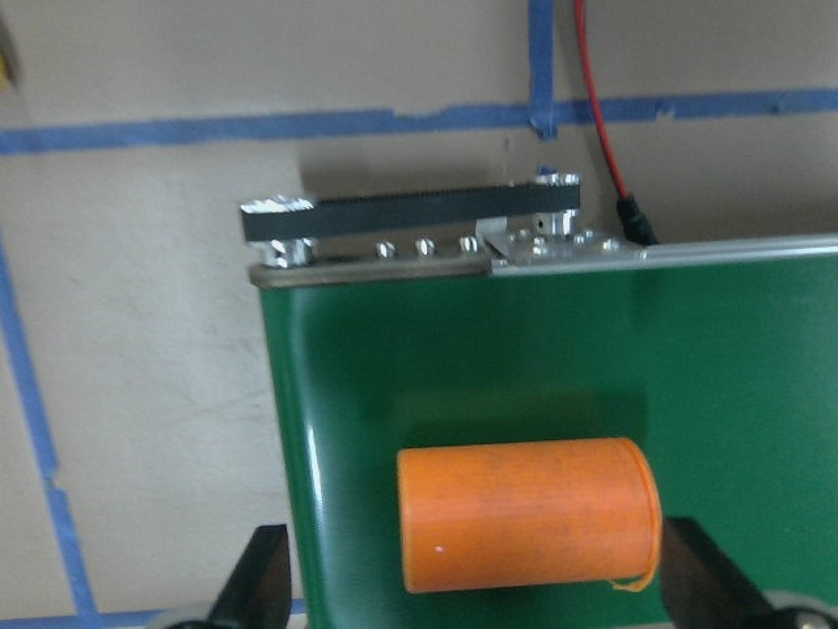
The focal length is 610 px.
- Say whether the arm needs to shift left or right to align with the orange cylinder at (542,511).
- The orange cylinder at (542,511) lies to the gripper's right.
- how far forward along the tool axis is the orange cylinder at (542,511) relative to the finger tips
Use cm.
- Looking down the gripper's axis, the fingertips are behind the orange cylinder at (542,511) by 3.3 cm.
